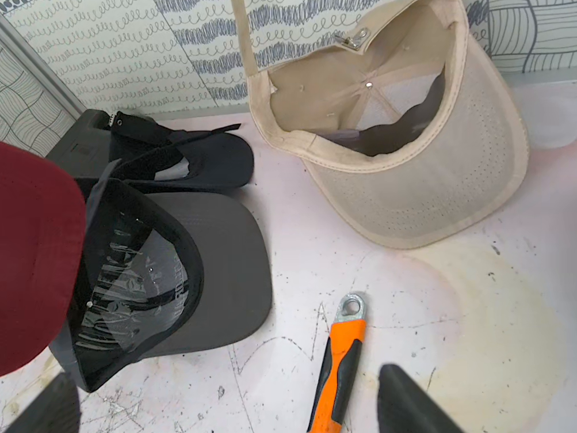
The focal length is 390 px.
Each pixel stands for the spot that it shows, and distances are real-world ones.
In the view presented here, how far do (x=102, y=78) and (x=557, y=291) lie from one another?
2.470 feet

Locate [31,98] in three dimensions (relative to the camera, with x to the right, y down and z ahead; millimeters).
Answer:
(-562, -239, 743)

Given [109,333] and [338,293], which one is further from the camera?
[109,333]

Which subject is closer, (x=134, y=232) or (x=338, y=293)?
(x=338, y=293)

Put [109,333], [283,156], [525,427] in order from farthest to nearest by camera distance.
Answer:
1. [283,156]
2. [109,333]
3. [525,427]

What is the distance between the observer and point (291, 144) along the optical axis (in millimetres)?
426

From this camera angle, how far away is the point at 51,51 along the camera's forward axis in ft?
2.268

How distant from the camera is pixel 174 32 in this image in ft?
1.846

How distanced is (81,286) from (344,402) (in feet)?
1.006

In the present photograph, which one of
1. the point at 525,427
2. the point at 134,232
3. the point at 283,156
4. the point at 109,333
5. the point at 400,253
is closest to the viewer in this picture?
the point at 525,427

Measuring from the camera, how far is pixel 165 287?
0.457 metres

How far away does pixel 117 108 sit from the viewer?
2.570ft

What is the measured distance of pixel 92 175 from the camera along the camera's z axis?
1.839 feet

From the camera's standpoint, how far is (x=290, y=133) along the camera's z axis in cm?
44.7

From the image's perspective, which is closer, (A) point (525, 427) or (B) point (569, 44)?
(A) point (525, 427)

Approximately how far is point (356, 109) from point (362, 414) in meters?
0.319

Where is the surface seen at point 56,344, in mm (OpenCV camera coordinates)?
(-208, 105, 328)

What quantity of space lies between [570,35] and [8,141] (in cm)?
90.9

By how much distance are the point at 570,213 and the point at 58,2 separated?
0.740 metres

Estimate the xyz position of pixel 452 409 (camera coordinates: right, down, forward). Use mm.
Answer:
(113, 126, 320)

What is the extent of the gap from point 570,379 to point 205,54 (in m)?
0.541

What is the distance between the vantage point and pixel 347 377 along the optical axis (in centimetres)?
34.0

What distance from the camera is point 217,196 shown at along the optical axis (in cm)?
44.5
